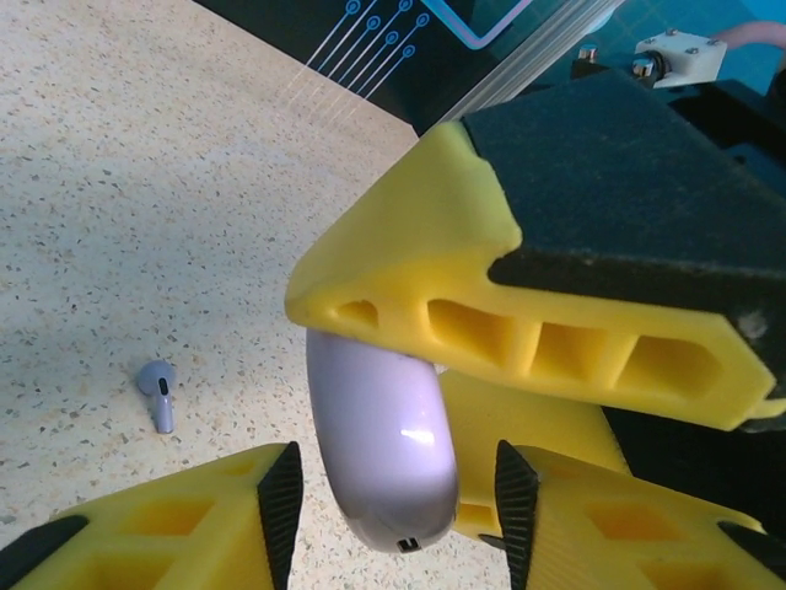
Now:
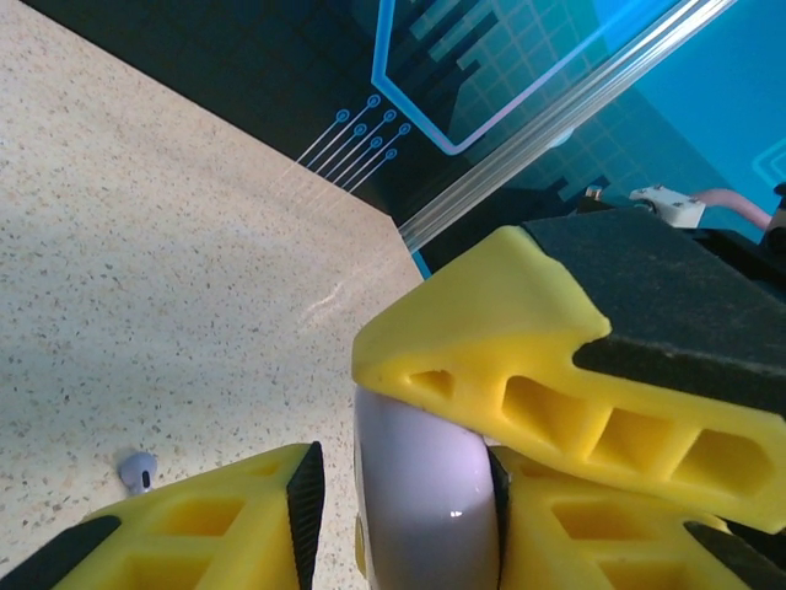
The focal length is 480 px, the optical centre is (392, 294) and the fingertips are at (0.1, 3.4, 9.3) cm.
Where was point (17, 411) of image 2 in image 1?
[22, 319]
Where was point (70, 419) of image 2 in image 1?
[80, 328]
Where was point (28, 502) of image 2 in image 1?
[44, 409]
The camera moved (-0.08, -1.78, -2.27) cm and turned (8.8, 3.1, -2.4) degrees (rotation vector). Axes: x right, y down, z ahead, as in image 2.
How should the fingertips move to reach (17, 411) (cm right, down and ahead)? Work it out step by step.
In image 1: (22, 319)
Lens distortion: small
Corrected for the turn = (22, 319) rotated by (-8.8, -3.1, 2.4) degrees = (-31, 380)
Shift in x = -31 - 17 = -48 px
Pixels from centre = -31 - 392 = -423 px
Depth = (focal length * move right - pixels from centre * move ahead) / shift = (480 * (-0.08) - (-423) * (-2.27)) / (-48) = (-38.4 - 960.21) / (-48) = -998.61 / (-48) = 20.8 cm
Right of the camera ≈ -16.5 cm
Down from the camera ≈ 5.1 cm
Offset = (right, down, depth) - fingertips = (-16.5, 5.1, 20.8) - (0.1, 3.4, 9.3) = (-16.6, 1.7, 11.5) cm
Between the fingers? no
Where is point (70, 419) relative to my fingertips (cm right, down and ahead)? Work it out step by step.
In image 1: (80, 328)
Lens distortion: small
Corrected for the turn = (80, 328) rotated by (-8.8, -3.1, 2.4) degrees = (31, 392)
Shift in x = 31 - 70 = -39 px
Pixels from centre = 31 - 392 = -361 px
Depth = (focal length * move right - pixels from centre * move ahead) / shift = (480 * (-0.08) - (-361) * (-2.27)) / (-39) = (-38.4 - 819.47) / (-39) = -857.87 / (-39) = 22.0 cm
Right of the camera ≈ -15.0 cm
Down from the camera ≈ 5.8 cm
Offset = (right, down, depth) - fingertips = (-15.0, 5.8, 22.0) - (0.1, 3.4, 9.3) = (-15.1, 2.4, 12.7) cm
Between the fingers? no
